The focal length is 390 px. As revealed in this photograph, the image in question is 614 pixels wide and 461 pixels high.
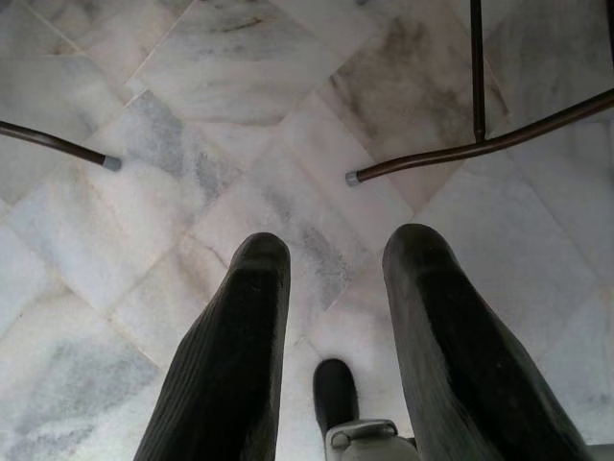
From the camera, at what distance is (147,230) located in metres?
0.697

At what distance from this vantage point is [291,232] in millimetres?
704

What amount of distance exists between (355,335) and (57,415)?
1.669 feet

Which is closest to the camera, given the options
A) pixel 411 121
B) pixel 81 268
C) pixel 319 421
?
pixel 319 421

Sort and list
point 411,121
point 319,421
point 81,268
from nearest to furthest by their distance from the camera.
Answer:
point 319,421, point 81,268, point 411,121

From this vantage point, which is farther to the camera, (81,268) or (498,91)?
(498,91)

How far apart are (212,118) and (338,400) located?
1.827 ft

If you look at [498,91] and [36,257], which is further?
[498,91]

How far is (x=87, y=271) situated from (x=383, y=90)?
654 millimetres

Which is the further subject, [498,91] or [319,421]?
[498,91]

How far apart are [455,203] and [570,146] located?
0.295m

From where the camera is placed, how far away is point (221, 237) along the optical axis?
69.8 cm

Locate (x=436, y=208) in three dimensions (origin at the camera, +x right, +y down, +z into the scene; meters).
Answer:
(0.230, -0.045, 0.720)

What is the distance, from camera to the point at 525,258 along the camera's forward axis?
70.7 centimetres

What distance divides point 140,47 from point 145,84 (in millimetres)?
91

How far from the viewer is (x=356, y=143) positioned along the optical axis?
747mm

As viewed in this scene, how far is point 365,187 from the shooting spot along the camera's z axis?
2.383ft

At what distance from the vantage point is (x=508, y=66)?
0.831 metres

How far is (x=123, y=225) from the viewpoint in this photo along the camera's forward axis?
0.698 metres

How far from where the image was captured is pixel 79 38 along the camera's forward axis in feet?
2.628

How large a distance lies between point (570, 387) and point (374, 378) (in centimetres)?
33.8

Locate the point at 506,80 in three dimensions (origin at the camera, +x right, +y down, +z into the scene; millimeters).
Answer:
(414, -327, 821)

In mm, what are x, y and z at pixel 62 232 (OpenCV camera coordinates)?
(-450, -1, 692)
